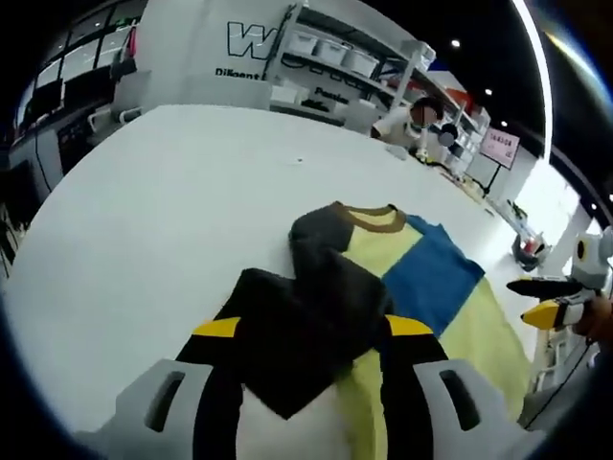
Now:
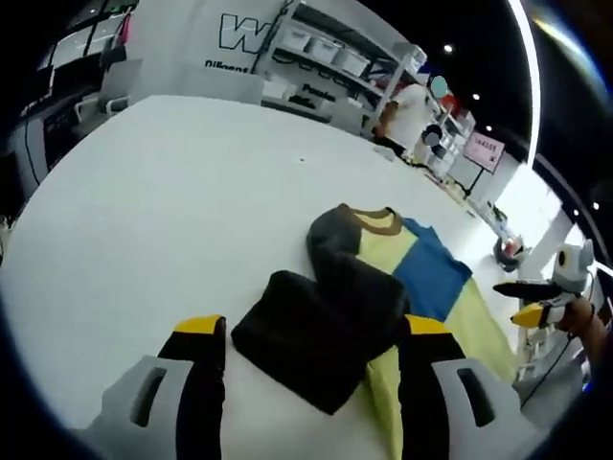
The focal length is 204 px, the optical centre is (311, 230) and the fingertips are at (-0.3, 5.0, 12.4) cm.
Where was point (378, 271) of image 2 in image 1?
[361, 269]
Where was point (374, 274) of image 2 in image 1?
[356, 272]
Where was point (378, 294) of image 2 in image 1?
[361, 293]
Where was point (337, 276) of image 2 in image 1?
[316, 274]
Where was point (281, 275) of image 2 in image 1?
[251, 273]
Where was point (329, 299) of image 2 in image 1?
[307, 298]
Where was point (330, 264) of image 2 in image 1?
[310, 261]
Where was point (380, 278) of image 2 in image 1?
[362, 276]
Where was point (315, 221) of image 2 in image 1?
[300, 218]
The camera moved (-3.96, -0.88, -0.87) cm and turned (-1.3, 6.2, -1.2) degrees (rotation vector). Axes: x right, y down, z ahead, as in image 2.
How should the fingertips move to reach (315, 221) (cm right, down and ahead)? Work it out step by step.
Same point in image 1: (300, 218)
Lens distortion: small
Corrected for the turn = (300, 218) rotated by (1.3, -6.2, 1.2) degrees = (278, 213)
Disparity in x = 278 - 315 = -37 px
Pixels from centre = 278 - 311 = -33 px
Depth = (focal length * move right - pixels from centre * move ahead) / disparity = (204 * (-3.96) - (-33) * (-0.87)) / (-37) = (-807.84 - 28.71) / (-37) = -836.55 / (-37) = 22.6 cm
Right of the camera = (x - centre x) * depth / focal length = (315 - 311) * 22.6 / 204 = 0.4 cm
Down from the camera = (y - centre y) * depth / focal length = (221 - 230) * 22.6 / 204 = -1.0 cm
From the fingertips = (right, down, depth) - fingertips = (0.4, -1.0, 22.6) - (-0.3, 5.0, 12.4) = (0.7, -6.0, 10.2) cm
Between the fingers? no
